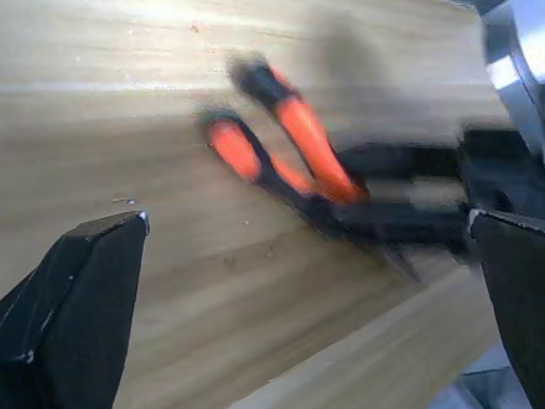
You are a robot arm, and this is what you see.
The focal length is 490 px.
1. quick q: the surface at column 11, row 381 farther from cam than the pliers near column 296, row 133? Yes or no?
no
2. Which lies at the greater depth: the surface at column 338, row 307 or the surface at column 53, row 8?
the surface at column 338, row 307
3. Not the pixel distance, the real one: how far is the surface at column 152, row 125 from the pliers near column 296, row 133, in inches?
2.9 inches
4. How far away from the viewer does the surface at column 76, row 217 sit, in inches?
7.0 inches
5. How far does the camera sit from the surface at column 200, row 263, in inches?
8.0 inches
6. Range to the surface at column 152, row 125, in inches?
8.3 inches
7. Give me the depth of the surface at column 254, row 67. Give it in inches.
9.8 inches
